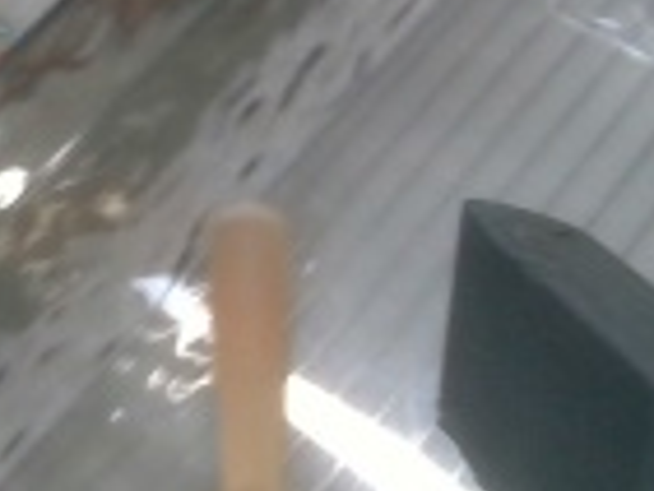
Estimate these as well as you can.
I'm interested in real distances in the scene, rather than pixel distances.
- dist the point at [322, 25] to the point at [155, 201]: 2.4 inches
- the point at [340, 442] observed depth: 9.1 inches
- measured depth of the point at [155, 201]: 9.0 inches
- distance the point at [340, 442] to the point at [619, 192]: 3.6 inches
